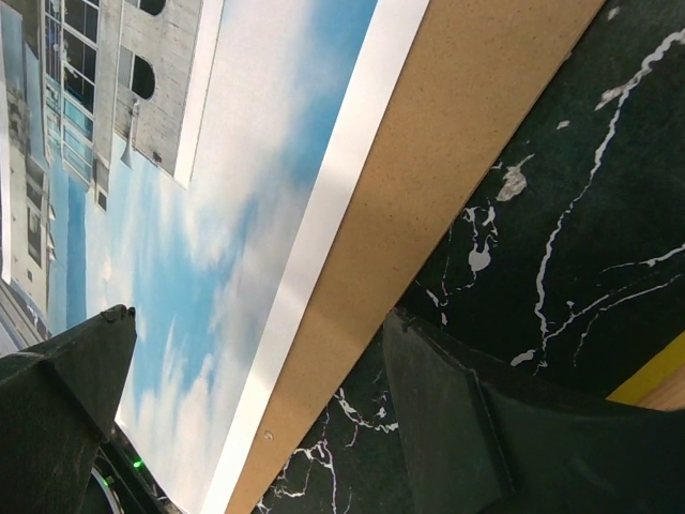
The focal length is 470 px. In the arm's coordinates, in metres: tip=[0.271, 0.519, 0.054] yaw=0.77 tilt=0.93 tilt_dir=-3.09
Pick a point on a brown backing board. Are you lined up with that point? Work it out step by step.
Brown backing board: pixel (491, 47)
Spot straight below the gripper: (314, 292)
Error right in the image ~ 0.053 m
Error up in the image ~ 0.078 m
Image right, in the arm's axes = (cos(yaw), sin(yaw)) = (cos(0.77), sin(0.77)) = (0.718, 0.696)
Image up, in the arm's axes = (-sin(yaw), cos(yaw)) = (-0.696, 0.718)
Move = error right * image right + error up * image up = 0.053 * (0.718, 0.696) + 0.078 * (-0.696, 0.718) = (-0.016, 0.093) m
Goal = tip + move = (0.271, 0.519) + (-0.016, 0.093) = (0.255, 0.612) m
Distance to move = sqrt((-0.016)**2 + 0.093**2) = 0.094 m
Lined up (within 0.02 m)? 0.094 >= 0.02, so no
